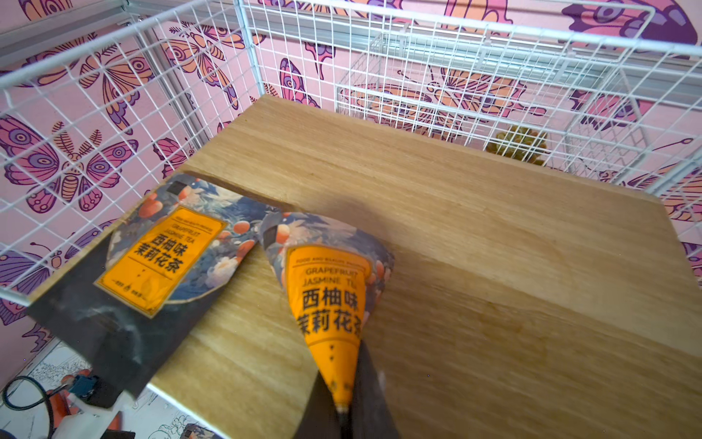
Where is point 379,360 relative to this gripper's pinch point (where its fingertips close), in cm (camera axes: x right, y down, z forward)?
(1.3, 0.4, 0.3)

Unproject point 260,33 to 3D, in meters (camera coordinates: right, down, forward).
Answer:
(-0.146, -0.296, 0.431)

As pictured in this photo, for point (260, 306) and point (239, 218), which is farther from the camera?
point (239, 218)

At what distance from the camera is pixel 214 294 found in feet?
0.36

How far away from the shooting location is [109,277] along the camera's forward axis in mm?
115

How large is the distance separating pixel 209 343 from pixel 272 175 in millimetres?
94

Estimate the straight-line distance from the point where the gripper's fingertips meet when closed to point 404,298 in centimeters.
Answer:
3.6

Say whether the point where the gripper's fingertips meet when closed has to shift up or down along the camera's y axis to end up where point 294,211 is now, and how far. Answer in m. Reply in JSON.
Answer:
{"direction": "up", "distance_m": 0.053}

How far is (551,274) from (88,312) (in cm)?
21.4

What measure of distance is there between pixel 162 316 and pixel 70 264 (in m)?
0.07

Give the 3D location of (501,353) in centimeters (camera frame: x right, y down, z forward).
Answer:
(6.4, 5.3, 10.1)

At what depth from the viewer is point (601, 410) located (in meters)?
0.09

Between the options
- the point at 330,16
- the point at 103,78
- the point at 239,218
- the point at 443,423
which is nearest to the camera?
the point at 443,423

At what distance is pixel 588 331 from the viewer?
0.348ft

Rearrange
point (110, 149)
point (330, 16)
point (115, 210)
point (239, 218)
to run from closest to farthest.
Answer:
point (239, 218) < point (330, 16) < point (110, 149) < point (115, 210)

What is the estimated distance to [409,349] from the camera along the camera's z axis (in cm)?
10.1

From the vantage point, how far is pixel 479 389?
0.09 metres

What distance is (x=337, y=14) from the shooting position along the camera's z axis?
36.8 centimetres

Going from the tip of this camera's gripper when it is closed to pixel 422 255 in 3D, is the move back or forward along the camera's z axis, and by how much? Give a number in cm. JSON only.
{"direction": "forward", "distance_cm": 3.2}

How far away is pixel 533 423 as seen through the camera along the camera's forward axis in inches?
3.47

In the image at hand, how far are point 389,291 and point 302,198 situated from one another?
0.07m

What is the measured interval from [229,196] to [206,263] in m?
0.04

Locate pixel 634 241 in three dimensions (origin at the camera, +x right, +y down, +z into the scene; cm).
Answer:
(15.7, 1.4, 13.3)

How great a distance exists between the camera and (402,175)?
161mm

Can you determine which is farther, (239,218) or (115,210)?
(115,210)

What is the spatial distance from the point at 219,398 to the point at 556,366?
0.13m

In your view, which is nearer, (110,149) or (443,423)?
(443,423)
